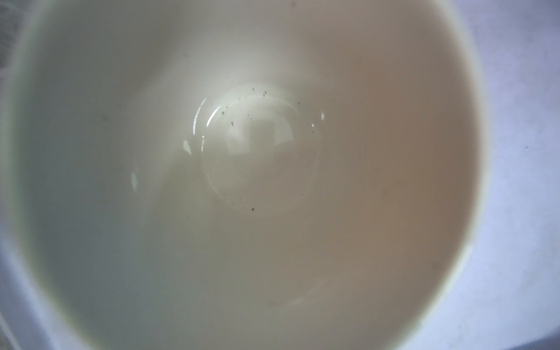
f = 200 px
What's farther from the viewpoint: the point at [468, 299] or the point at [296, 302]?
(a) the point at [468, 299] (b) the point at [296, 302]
a
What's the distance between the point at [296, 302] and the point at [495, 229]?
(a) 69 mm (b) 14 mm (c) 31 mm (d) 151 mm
d
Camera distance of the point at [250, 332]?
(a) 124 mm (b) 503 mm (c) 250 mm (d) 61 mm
d
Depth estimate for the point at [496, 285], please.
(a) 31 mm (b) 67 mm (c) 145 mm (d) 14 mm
c
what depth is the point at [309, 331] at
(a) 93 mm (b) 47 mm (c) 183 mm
a
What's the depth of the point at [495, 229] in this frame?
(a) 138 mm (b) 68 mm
a
